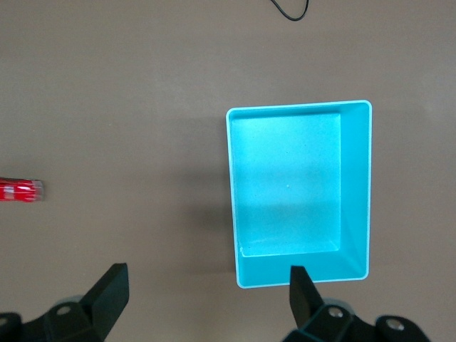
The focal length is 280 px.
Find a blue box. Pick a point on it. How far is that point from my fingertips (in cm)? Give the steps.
Where the fingertips would meet: at (211, 272), depth: about 16.4 cm
Blue box: at (300, 157), depth: about 56.0 cm
Ahead = object depth - fingertip depth = 56.0 - 16.4 = 39.6 cm
Right of the fingertips: about 15.4 cm
Down from the fingertips: about -9.0 cm
Total distance = sqrt(ahead^2 + right^2 + down^2) = sqrt(39.6^2 + 15.4^2 + (-9.0)^2) = 43.4 cm
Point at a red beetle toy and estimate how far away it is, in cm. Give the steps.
Position in the image: (24, 190)
Edges: (20, 201), (21, 179)
Size in pixels = sqrt((21 - 20)^2 + (201 - 179)^2) = 22 px
Real size: about 4.3 cm
Distance = focal length * real size / size in pixels = 280 * 4.3 / 22 = 54.7 cm
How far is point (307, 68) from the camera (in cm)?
53.3
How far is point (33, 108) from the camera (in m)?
0.535
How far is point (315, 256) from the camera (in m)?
0.578
